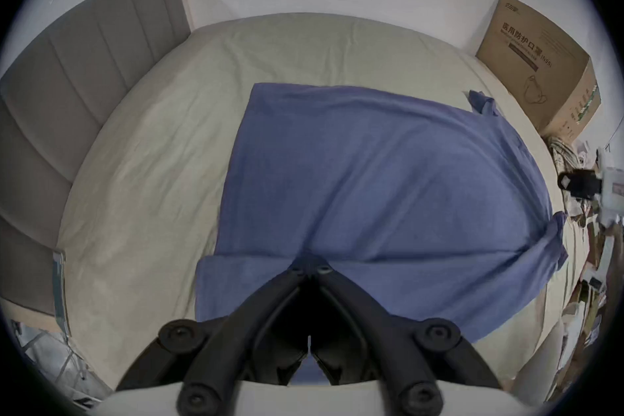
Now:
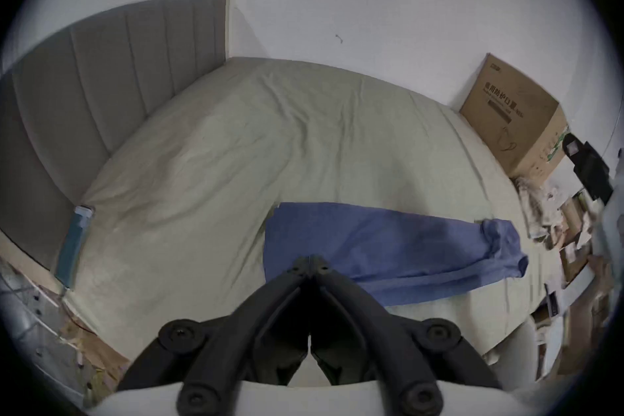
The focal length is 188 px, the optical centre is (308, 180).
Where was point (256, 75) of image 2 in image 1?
[219, 39]
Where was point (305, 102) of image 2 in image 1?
[275, 57]
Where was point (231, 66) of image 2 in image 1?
[194, 38]
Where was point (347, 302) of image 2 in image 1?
on the gripper
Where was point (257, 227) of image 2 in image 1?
[193, 271]
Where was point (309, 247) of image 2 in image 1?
hidden
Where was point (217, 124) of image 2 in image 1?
[159, 115]
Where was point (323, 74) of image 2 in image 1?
[304, 22]
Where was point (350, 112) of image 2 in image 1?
[339, 59]
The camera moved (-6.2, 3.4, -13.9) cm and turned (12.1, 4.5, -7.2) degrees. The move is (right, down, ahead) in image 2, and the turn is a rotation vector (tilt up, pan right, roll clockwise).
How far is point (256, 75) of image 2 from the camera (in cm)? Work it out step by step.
Same point in image 1: (219, 39)
Lens distortion: too large to triangulate
Estimated depth ≈ 64.3 cm
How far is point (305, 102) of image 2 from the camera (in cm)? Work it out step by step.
Same point in image 1: (275, 57)
Lens distortion: too large to triangulate
Estimated depth ≈ 52.1 cm
